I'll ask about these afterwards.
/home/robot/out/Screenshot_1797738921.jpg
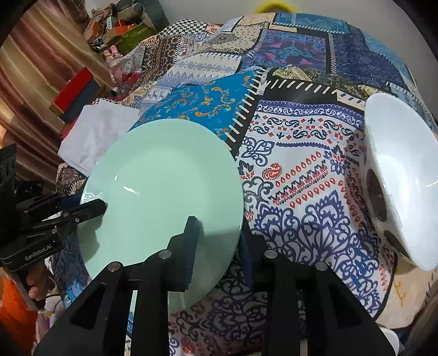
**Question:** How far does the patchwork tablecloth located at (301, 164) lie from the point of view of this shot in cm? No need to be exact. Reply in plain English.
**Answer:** The patchwork tablecloth located at (301, 164) sits about 12 cm away.

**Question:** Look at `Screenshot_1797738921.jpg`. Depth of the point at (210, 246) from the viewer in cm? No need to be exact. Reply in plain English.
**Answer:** Close to 11 cm.

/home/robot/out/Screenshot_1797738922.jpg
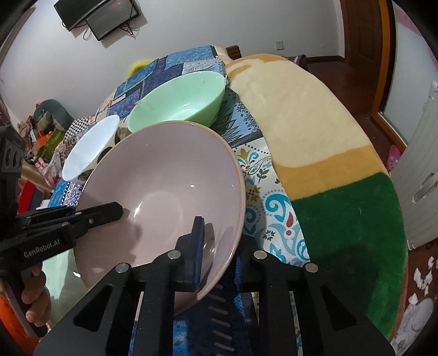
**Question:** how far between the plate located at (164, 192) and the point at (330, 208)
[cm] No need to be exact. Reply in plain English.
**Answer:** Roughly 16 cm in a straight line.

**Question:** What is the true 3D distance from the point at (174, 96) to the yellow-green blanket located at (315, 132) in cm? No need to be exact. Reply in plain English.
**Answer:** About 23 cm, straight-line.

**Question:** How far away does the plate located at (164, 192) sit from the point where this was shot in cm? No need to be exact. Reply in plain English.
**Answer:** Roughly 17 cm.

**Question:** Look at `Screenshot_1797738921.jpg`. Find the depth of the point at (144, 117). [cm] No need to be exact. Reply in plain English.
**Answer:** 21 cm or so.

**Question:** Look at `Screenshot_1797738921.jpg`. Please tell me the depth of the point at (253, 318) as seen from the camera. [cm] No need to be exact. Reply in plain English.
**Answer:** The point at (253, 318) sits about 8 cm away.

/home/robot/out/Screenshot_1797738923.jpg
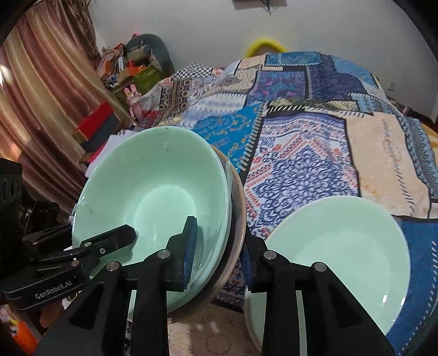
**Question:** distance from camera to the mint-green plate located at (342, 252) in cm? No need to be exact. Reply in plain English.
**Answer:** The mint-green plate located at (342, 252) sits about 13 cm away.

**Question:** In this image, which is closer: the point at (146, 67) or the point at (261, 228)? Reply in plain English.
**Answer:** That would be the point at (261, 228).

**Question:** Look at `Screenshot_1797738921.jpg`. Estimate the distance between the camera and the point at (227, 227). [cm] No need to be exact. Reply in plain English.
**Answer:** About 11 cm from the camera.

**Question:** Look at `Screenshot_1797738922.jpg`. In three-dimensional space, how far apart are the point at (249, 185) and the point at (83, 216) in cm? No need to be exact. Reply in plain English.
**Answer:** Somewhere around 15 cm.

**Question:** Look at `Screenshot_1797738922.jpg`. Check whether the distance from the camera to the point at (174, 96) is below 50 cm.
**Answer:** Yes.

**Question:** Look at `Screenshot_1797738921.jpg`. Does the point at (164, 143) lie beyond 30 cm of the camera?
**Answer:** No.

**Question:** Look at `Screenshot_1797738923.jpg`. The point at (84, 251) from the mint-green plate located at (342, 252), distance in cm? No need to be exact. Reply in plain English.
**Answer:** Best guess: 24 cm.

